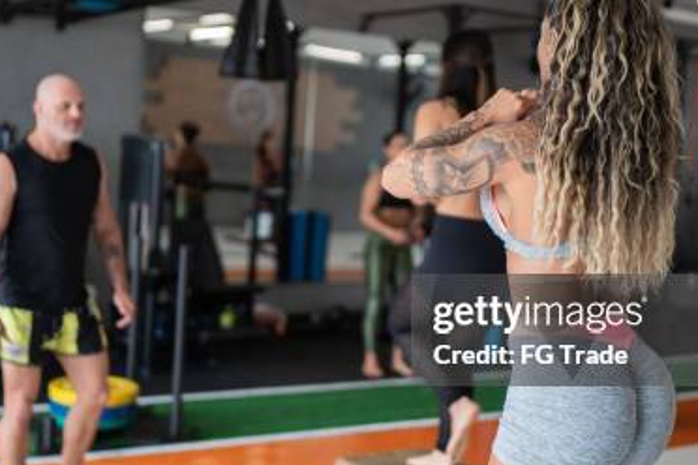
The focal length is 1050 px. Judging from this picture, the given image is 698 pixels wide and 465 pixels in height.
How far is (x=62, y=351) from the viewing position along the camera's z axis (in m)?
3.56

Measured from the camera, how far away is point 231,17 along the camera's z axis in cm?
810

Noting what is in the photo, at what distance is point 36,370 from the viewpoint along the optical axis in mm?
3513

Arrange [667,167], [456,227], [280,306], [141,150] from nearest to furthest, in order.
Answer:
[667,167]
[456,227]
[141,150]
[280,306]

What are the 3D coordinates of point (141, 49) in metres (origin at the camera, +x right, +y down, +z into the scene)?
(-1.46, -1.29, 7.27)

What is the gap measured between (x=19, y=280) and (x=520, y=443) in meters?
2.15

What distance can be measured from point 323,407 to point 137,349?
4.57 feet

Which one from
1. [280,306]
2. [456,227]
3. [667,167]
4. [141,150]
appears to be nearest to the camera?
[667,167]

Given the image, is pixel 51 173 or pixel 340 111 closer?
pixel 51 173

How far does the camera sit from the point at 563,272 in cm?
178

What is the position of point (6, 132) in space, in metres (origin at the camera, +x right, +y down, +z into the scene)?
(-1.93, -0.56, 5.81)

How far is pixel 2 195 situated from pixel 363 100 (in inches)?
243

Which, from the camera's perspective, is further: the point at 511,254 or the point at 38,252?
the point at 38,252

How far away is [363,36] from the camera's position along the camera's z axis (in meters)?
8.82

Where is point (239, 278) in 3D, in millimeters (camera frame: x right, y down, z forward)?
(-929, 388, 8829)

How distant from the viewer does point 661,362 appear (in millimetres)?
1876

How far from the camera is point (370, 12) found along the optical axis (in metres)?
8.48

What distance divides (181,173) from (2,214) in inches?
162

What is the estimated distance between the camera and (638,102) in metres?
1.72

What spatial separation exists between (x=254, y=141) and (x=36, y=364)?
17.8 feet

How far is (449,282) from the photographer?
9.98 ft

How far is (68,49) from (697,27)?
21.0 ft
